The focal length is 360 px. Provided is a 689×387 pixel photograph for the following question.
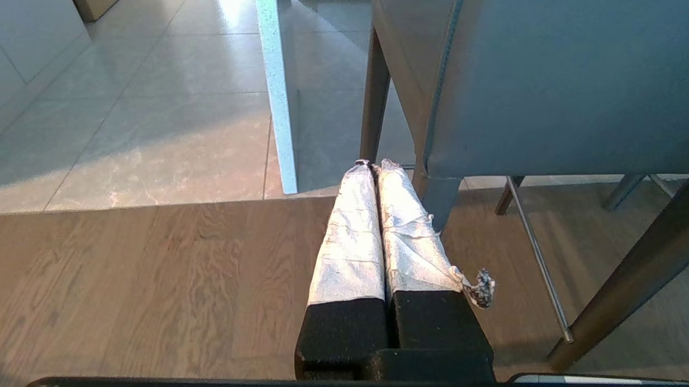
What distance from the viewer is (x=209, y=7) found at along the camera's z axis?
2.158 metres

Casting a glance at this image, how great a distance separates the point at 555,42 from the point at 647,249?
0.394 m

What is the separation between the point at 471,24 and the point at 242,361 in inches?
29.13

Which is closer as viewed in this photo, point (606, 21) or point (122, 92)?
point (606, 21)

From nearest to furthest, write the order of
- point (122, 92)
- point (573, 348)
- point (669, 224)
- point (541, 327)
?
point (669, 224) < point (573, 348) < point (541, 327) < point (122, 92)

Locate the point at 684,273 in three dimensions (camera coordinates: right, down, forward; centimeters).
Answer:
(84.6, 20.0, 89.4)

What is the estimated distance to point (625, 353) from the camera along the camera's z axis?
0.760 m

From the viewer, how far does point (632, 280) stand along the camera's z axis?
0.509 m

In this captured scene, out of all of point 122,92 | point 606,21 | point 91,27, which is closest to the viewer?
point 606,21

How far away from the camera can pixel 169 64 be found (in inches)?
64.55

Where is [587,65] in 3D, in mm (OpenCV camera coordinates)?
(175, -93, 260)

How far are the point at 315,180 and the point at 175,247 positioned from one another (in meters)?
0.437

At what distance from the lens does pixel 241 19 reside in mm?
2036

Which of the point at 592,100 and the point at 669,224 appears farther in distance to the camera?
the point at 669,224

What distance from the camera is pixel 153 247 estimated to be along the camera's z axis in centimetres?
92.8

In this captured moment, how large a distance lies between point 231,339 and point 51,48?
5.102 ft

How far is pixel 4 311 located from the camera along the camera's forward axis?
80.3 centimetres

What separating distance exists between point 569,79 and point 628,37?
41 mm

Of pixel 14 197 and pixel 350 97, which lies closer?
pixel 14 197

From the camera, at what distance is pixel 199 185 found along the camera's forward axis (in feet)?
3.565

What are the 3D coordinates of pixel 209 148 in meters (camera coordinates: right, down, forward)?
(-0.454, -0.151, 1.209)

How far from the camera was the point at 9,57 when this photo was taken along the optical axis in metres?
1.304

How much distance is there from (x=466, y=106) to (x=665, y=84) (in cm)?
15.2
